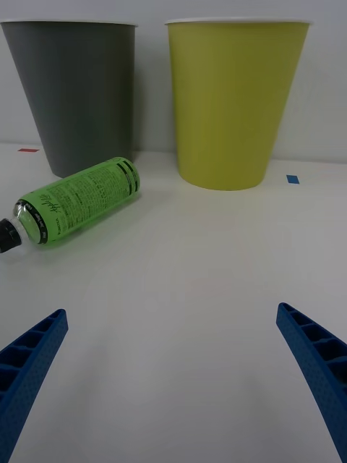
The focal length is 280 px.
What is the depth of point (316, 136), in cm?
56.3
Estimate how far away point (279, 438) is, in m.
0.178
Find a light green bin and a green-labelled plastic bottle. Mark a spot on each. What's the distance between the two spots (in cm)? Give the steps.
Light green bin: at (231, 101), depth ≈ 38.6 cm
Green-labelled plastic bottle: at (76, 200), depth ≈ 33.3 cm
Gap in the image plane ≈ 24.0 cm
Depth gap = 38.6 - 33.3 = 5.3 cm
Straight-line distance = √(gap in the image plane² + depth gap²) = √(24.0² + 5.3²) = 24.6 cm
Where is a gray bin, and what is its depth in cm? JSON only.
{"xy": [76, 91], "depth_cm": 41.0}
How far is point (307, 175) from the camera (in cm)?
52.9
